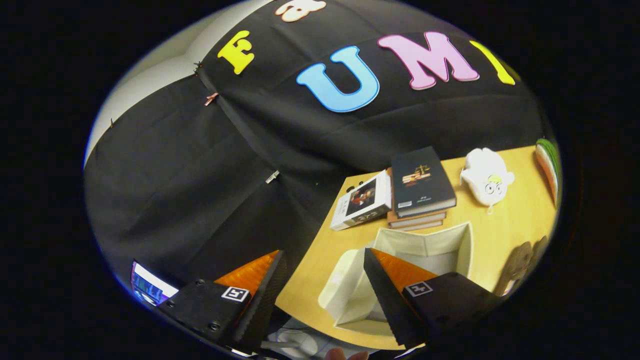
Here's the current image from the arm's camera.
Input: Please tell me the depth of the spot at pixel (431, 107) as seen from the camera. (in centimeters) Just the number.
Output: 47.3
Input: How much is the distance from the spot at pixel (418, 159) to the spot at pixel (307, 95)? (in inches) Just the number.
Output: 21.7
